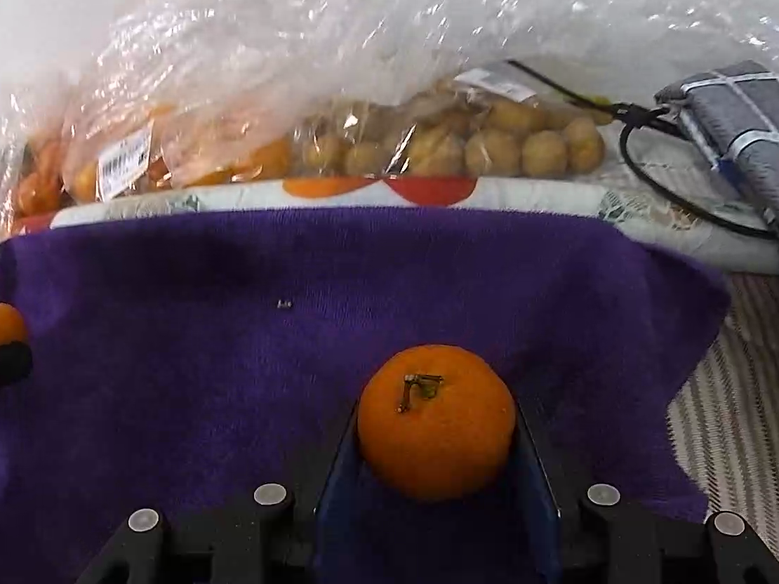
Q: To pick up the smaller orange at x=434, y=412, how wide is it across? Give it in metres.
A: 0.039 metres.
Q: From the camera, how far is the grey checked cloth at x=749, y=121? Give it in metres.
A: 0.141 metres.
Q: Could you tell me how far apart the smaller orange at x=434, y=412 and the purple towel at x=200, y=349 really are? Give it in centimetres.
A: 10.9 centimetres.
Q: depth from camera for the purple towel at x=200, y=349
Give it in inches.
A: 6.0 inches.
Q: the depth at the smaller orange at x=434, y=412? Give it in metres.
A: 0.097 metres.
